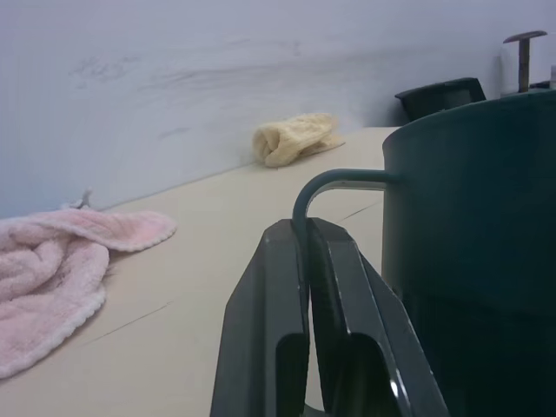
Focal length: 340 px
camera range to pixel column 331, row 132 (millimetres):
687
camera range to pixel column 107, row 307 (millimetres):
260
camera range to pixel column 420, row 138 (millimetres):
93
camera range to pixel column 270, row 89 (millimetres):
707
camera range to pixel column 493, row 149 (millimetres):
79
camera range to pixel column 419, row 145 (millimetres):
93
